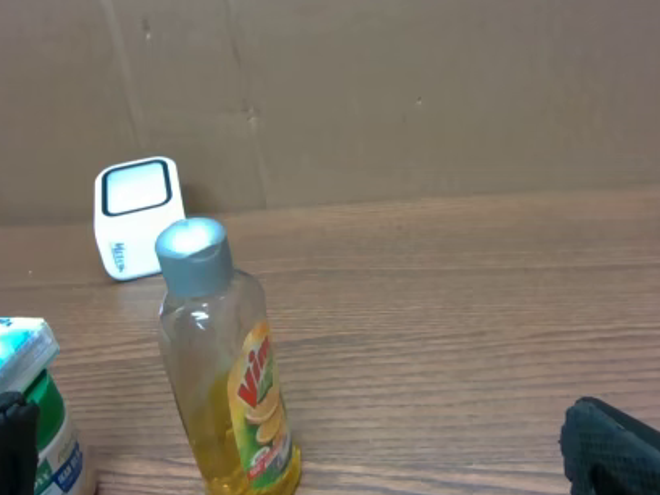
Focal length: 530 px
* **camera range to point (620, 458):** 3.2 in
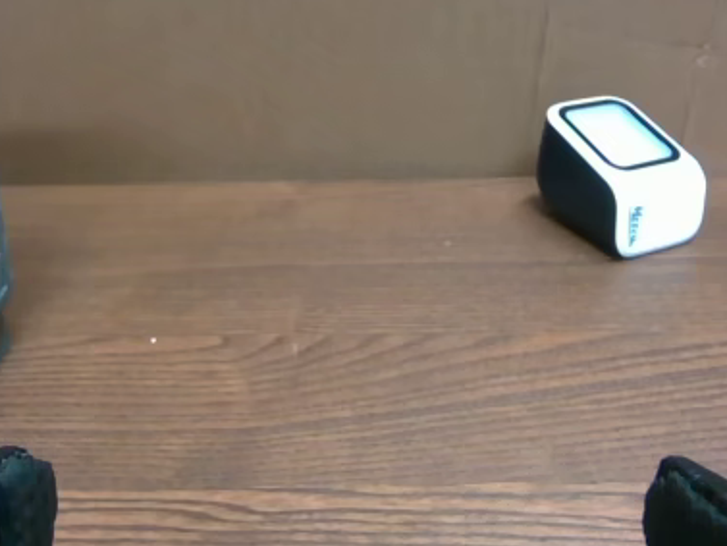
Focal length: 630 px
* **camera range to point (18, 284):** 18.0 in
